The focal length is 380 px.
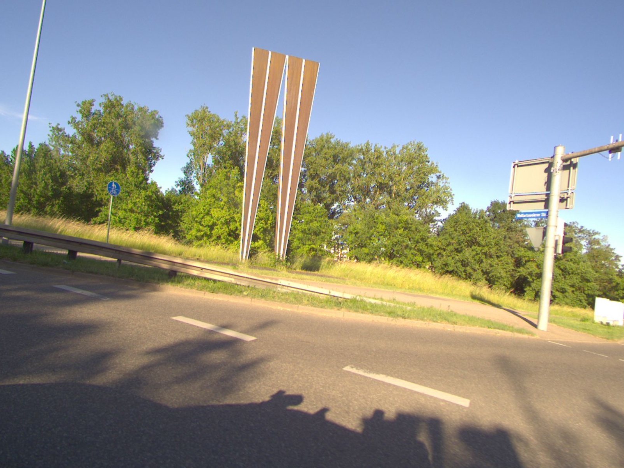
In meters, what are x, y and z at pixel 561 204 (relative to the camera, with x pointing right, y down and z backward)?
(7.87, -0.90, -12.02)

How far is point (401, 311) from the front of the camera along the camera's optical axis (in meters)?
9.25

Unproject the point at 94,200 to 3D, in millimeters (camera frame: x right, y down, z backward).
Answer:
(-32038, -4693, -57696)

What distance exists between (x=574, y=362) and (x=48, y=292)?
32.5 ft

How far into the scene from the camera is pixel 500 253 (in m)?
58.4

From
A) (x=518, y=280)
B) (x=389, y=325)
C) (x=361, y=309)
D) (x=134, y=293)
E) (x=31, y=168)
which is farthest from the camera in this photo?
(x=518, y=280)

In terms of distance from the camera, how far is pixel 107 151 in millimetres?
63526

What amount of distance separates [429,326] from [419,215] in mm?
64024

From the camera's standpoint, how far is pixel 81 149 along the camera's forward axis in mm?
67390

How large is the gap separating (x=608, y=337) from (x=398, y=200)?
203 ft

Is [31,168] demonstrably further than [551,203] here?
Yes

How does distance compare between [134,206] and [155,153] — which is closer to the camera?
[134,206]

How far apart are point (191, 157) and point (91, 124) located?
757 inches

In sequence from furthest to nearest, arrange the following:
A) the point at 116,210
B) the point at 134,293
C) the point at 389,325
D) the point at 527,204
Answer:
the point at 116,210, the point at 527,204, the point at 389,325, the point at 134,293

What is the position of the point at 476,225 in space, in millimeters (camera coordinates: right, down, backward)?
(25537, -1323, -59317)

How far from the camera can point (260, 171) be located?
71.2 ft

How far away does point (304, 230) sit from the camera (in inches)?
2208

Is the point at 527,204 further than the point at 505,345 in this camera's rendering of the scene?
Yes

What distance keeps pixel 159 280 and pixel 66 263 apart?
8.02 ft

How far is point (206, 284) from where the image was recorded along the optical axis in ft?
29.5

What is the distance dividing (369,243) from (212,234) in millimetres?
22075

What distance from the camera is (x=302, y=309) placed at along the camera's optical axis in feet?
27.0

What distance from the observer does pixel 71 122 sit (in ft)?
225
